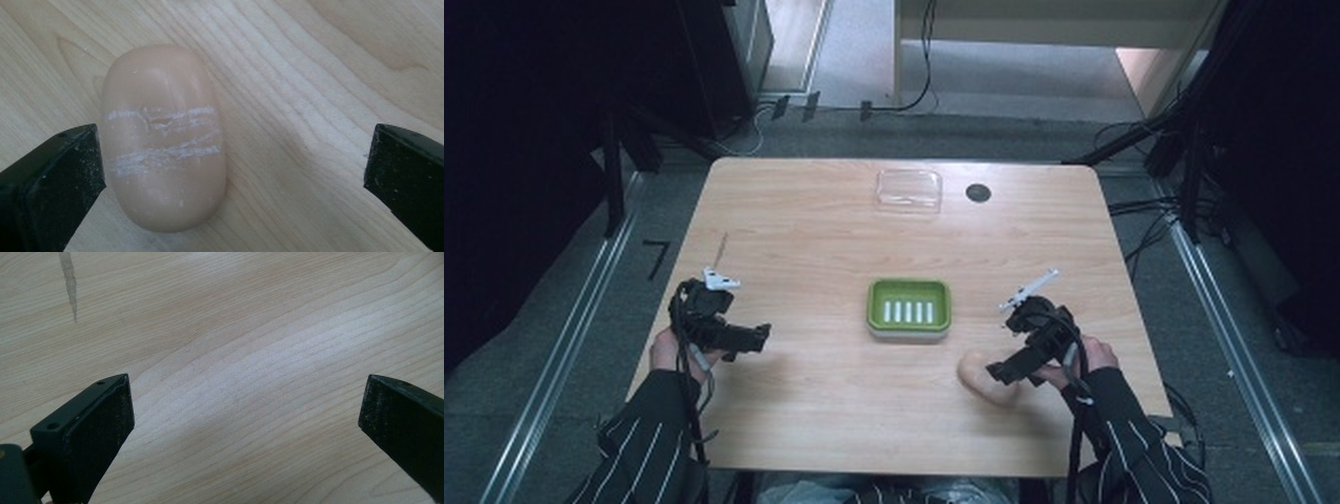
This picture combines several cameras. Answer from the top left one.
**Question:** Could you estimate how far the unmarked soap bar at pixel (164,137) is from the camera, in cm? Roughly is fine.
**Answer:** 12

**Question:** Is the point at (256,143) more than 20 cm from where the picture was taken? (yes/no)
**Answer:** no

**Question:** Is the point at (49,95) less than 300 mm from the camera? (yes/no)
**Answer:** yes

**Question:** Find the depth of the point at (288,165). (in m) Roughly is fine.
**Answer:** 0.14

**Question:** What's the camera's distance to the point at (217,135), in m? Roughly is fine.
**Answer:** 0.13

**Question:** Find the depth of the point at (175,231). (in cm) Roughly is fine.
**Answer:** 13

